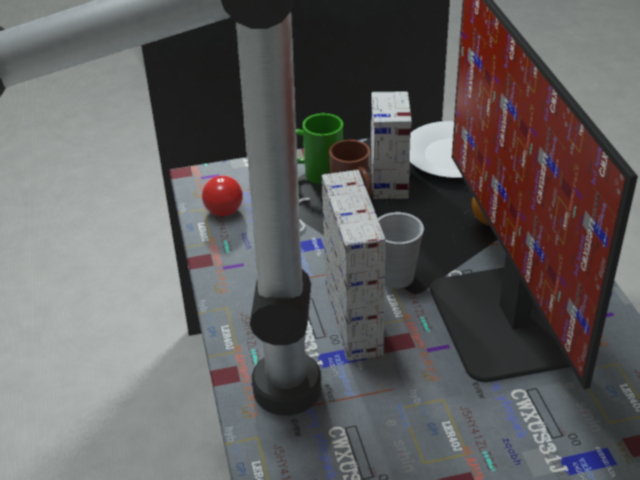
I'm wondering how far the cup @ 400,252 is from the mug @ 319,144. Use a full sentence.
The segment joining the mug @ 319,144 and the cup @ 400,252 has a length of 0.32 m.
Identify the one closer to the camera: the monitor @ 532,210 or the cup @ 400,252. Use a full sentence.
Between the monitor @ 532,210 and the cup @ 400,252, the one that comes first in depth is the monitor.
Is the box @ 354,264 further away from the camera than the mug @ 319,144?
no
